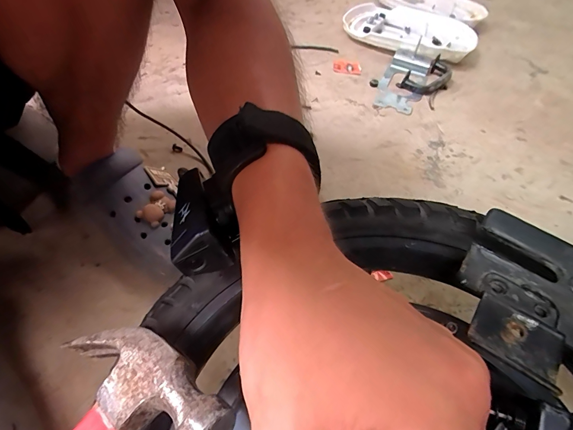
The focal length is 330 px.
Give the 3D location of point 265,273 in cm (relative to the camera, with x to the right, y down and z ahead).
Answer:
(-0.8, 2.3, 13.0)

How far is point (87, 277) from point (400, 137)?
21.81 inches

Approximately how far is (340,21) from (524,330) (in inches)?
36.86

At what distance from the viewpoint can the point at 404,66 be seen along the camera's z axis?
0.78 metres

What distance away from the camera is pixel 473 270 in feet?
0.57

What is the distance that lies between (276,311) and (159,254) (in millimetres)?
293

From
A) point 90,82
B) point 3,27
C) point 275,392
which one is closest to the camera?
point 275,392

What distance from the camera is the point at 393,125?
639mm

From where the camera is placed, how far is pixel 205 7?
0.22 m

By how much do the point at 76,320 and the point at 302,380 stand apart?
0.35m

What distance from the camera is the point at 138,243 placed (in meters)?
0.38

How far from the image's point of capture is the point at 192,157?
54.2 centimetres

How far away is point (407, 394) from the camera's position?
90 mm

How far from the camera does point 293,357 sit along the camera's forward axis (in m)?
0.10

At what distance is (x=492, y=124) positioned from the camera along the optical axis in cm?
68.7

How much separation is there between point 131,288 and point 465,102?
76.4 cm

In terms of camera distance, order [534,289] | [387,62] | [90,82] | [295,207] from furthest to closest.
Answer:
[387,62] > [90,82] > [534,289] > [295,207]

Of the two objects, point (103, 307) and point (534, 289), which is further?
point (103, 307)

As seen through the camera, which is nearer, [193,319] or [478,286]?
[478,286]

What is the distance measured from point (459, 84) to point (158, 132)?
0.69 meters

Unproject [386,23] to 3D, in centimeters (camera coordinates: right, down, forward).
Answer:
(28.1, -54.0, 91.5)

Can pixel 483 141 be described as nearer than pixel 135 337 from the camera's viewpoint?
No

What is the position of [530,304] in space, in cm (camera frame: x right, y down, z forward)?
(12.0, 4.4, 16.1)
